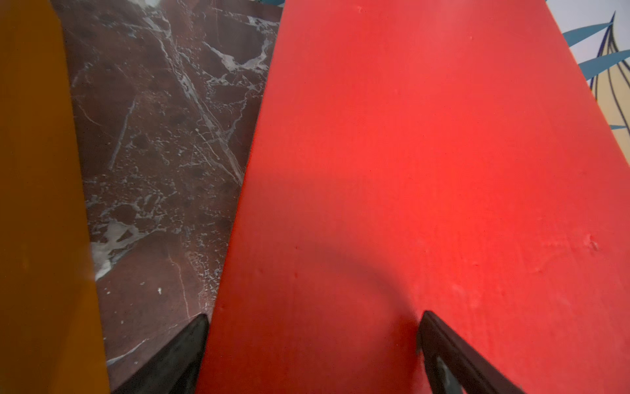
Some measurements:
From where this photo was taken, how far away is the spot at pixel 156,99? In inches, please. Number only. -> 8.5
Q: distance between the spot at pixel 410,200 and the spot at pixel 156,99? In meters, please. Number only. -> 0.246
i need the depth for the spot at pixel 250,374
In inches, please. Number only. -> 3.3
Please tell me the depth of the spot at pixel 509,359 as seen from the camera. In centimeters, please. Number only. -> 10.2
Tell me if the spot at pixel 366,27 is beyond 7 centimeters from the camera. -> yes
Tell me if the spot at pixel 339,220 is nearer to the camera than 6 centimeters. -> no
